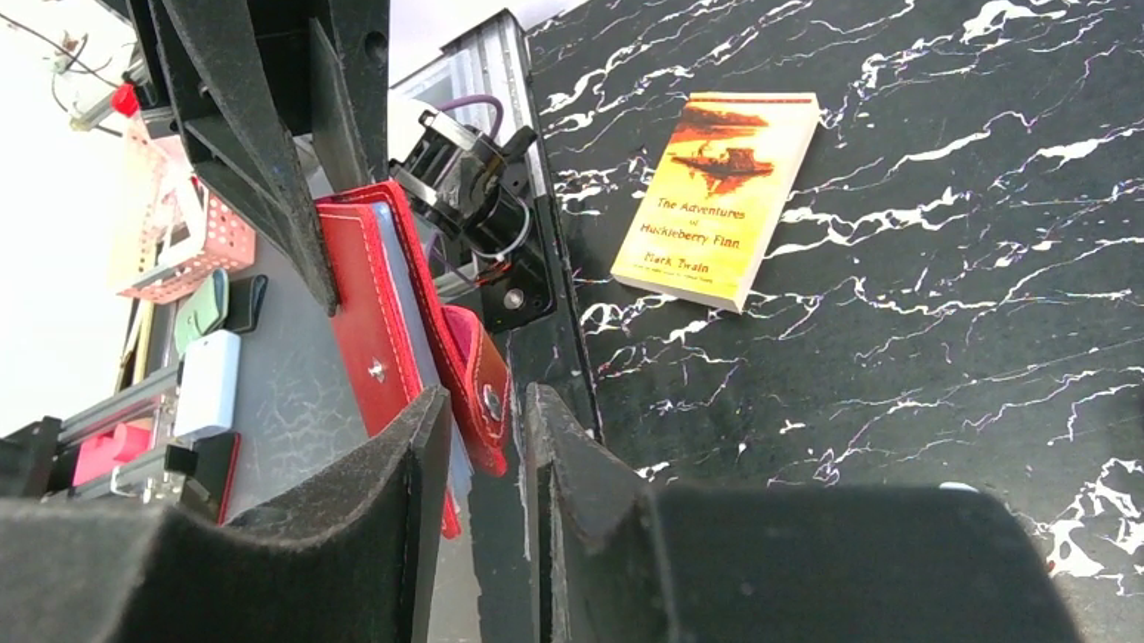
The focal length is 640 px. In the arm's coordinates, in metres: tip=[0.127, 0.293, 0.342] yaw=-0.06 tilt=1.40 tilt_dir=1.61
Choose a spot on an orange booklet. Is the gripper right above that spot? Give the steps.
Orange booklet: at (711, 207)
Going straight down, the gripper lands at: (768, 565)
Offset right in the image ≈ 0.014 m, after correcting for the viewing angle (in raw pixels, the point is left of the landing spot)
Offset up in the image ≈ 0.255 m
Image right, in the arm's axes = (cos(yaw), sin(yaw)) = (cos(-0.06), sin(-0.06)) = (0.998, -0.060)
Image up, in the arm's axes = (-sin(yaw), cos(yaw)) = (0.060, 0.998)
Move = offset right · image right + offset up · image up = 0.014 · (0.998, -0.060) + 0.255 · (0.060, 0.998) = (0.029, 0.254) m
Target = tip + move = (0.127, 0.293) + (0.029, 0.254) = (0.156, 0.547) m
Length of the move = √(0.029² + 0.254²) = 0.256 m
Lined up (within 0.02 m)? 0.256 ≥ 0.02, so no
